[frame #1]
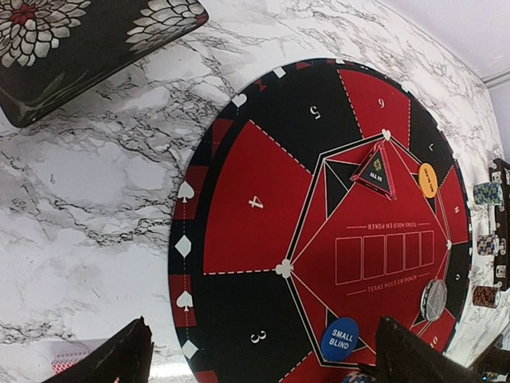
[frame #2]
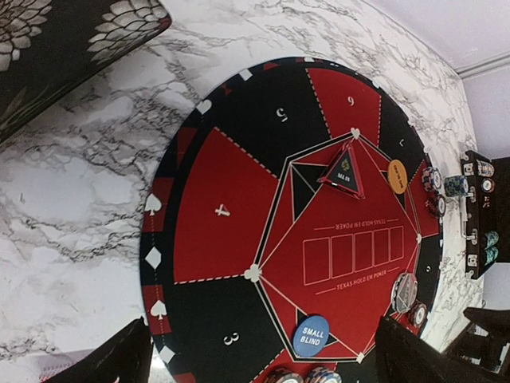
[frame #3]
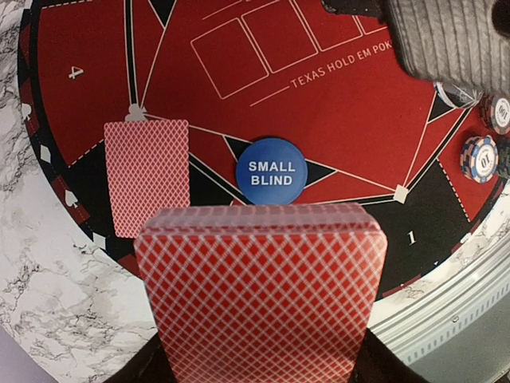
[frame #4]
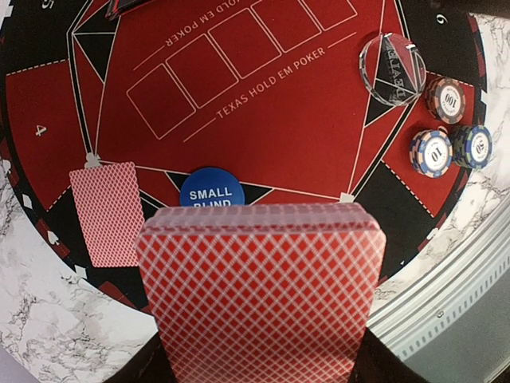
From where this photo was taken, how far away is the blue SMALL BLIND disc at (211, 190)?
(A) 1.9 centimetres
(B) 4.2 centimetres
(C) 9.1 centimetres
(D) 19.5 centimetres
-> D
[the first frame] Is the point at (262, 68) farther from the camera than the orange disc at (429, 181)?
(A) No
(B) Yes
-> A
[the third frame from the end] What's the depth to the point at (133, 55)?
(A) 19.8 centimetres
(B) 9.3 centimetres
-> A
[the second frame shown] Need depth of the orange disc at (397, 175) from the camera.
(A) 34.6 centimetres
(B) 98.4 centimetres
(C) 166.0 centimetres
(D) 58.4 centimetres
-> A
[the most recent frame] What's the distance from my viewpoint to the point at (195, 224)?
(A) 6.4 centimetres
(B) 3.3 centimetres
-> A
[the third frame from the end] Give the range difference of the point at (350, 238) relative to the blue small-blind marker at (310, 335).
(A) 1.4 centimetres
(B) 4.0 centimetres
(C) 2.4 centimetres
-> B
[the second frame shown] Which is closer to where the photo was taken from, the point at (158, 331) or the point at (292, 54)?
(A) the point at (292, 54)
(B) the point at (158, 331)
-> B
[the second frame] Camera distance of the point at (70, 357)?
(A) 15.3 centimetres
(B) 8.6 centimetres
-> A
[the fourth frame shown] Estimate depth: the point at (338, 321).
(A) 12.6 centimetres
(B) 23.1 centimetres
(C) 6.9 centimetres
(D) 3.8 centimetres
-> C
